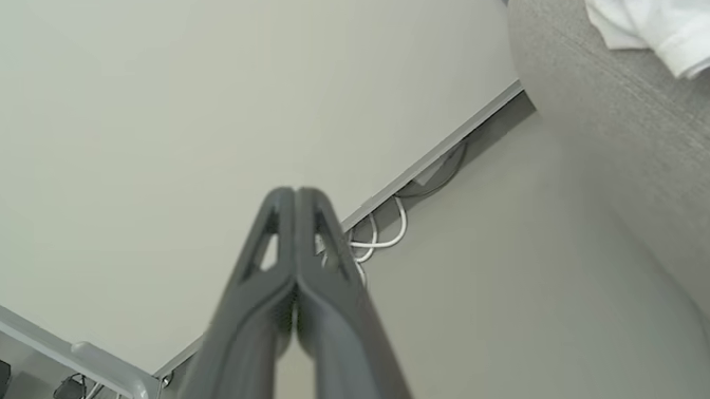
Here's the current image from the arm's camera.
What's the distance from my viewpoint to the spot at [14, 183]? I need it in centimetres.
73 centimetres, roughly.
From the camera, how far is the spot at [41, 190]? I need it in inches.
Looks like 29 inches.
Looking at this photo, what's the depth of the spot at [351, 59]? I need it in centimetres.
It's roughly 72 centimetres from the lens.
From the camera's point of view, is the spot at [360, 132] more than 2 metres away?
no
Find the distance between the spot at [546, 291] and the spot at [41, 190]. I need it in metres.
Just about 0.72 metres.
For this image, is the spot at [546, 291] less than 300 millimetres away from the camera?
no
